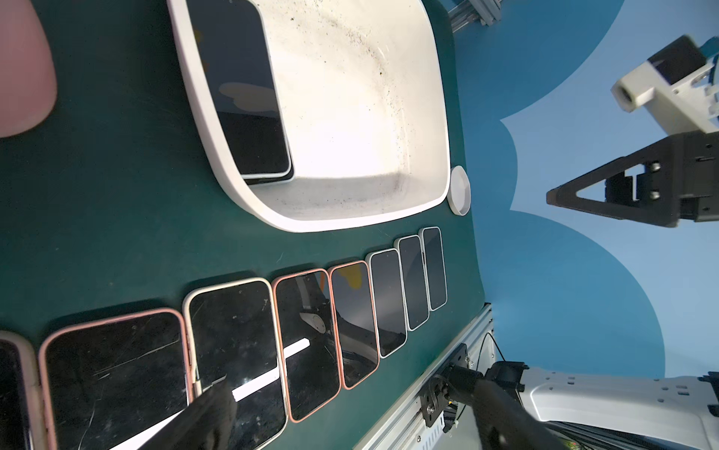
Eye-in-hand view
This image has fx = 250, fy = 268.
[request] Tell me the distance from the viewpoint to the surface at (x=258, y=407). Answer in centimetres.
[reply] 24.0 cm.
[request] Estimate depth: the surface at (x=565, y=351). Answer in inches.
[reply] 24.8 in.
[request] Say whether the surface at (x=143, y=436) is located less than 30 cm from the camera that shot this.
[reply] Yes.
